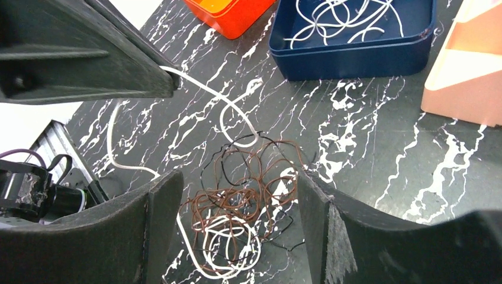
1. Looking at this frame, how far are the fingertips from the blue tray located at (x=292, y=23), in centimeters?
33.6cm from the fingertips.
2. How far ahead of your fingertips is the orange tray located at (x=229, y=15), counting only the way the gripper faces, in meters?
0.357m forward.
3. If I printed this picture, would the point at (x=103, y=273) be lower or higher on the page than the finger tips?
The point at (x=103, y=273) is lower in the picture.
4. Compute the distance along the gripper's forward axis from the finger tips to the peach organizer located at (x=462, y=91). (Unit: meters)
0.093m ahead.
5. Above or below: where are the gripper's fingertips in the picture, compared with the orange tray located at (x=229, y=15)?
The gripper's fingertips appear below the orange tray located at (x=229, y=15) in the picture.
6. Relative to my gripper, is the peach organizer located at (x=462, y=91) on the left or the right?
Pretty sure it's right.
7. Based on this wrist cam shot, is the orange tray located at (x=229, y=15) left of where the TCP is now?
yep
